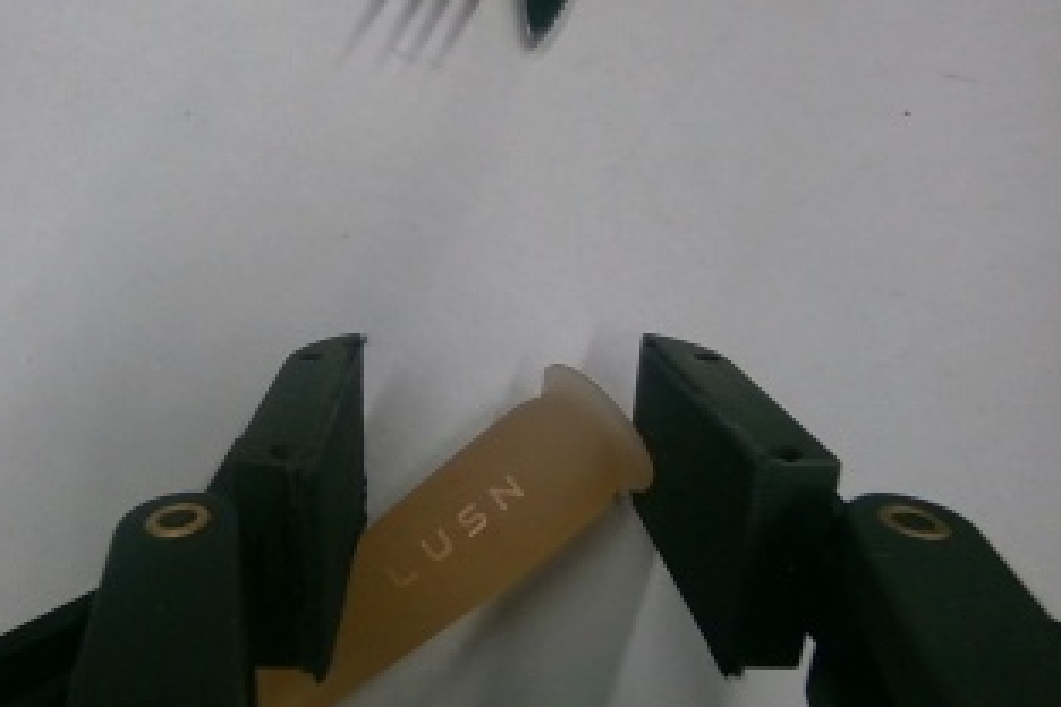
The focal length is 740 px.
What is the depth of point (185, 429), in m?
0.11
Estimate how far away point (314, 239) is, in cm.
12.7
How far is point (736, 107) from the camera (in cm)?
14.3
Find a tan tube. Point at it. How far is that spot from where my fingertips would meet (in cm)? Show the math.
Where the fingertips would meet: pixel (498, 396), depth ≈ 11.4 cm
Tan tube: pixel (487, 514), depth ≈ 8.5 cm
Forward = object depth - fingertip depth = 8.5 - 11.4 = -2.9 cm
Right of the fingertips ≈ -0.4 cm
Down from the fingertips ≈ 1.2 cm
Distance = √(forward² + right² + down²) = √((-2.9)² + (-0.4)² + 1.2²) = 3.2 cm
